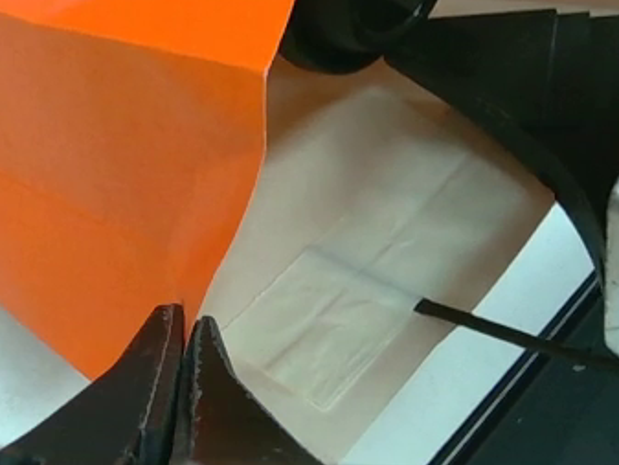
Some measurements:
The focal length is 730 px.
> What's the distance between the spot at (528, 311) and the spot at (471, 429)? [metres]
0.083
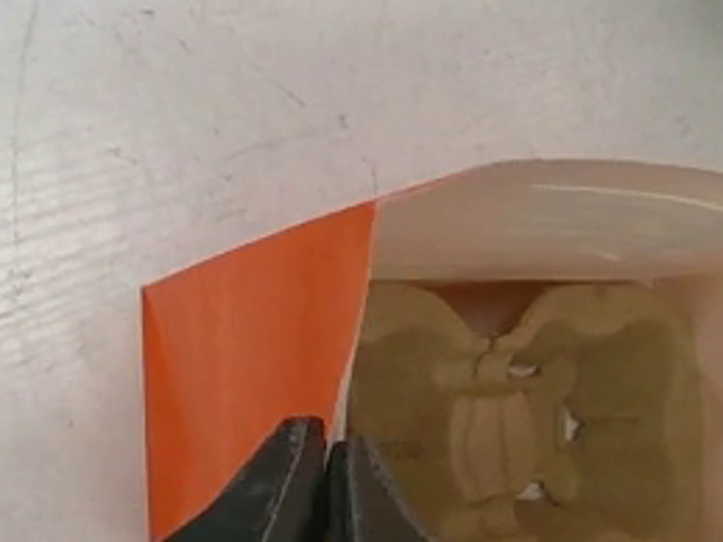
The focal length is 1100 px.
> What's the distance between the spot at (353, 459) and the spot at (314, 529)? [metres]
0.009
